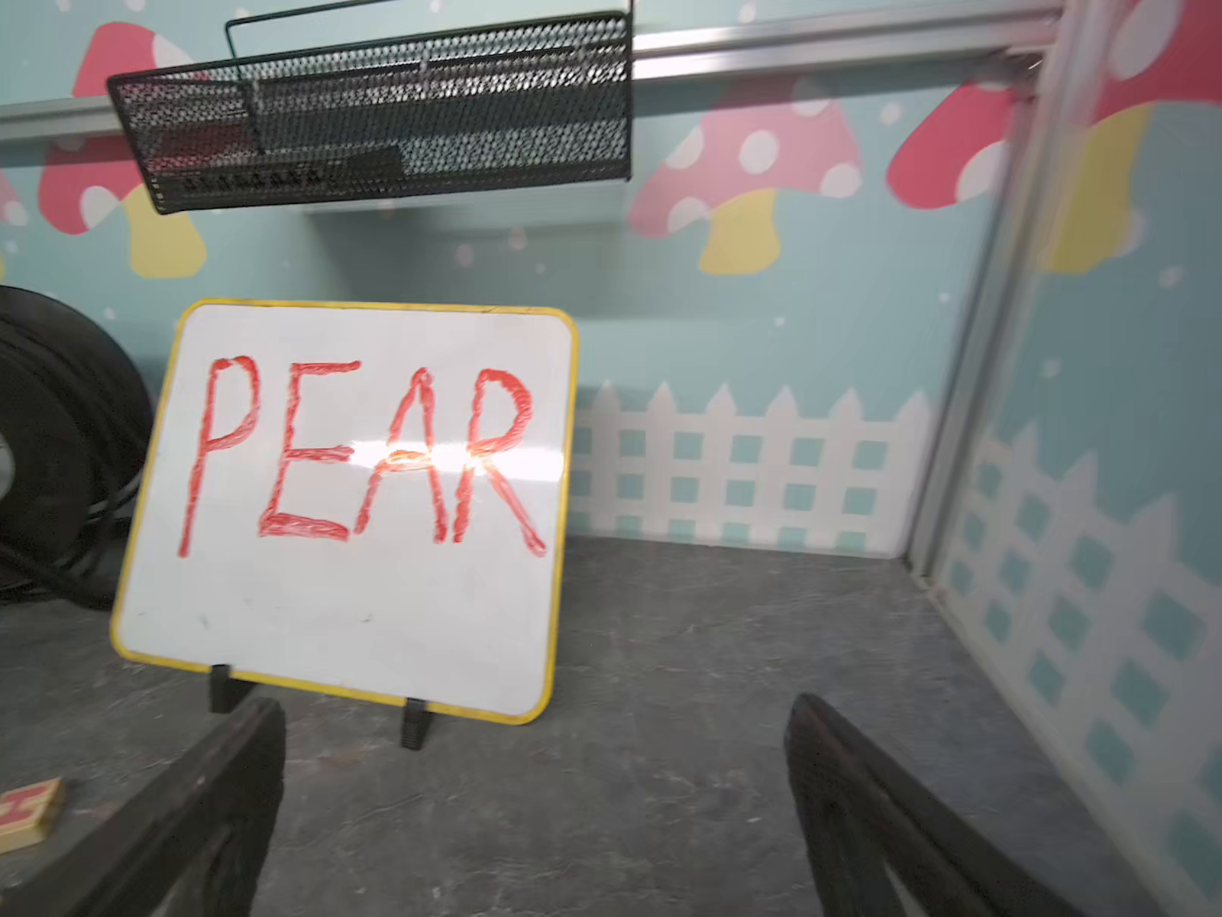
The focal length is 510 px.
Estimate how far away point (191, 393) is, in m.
0.435
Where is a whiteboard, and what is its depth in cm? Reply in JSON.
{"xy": [402, 606], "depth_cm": 37.4}
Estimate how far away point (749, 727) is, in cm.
36.3
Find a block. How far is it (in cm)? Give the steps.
Location: (15, 826)
Opposite edges: (9, 790), (26, 846)
Size in pixels = √((26 - 9)² + (846 - 790)²) = 59 px
Real size ≈ 3.5 cm
Depth = focal length × real size / size in pixels = 510 × 3.5 / 59 = 30.3 cm
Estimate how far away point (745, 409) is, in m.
0.542
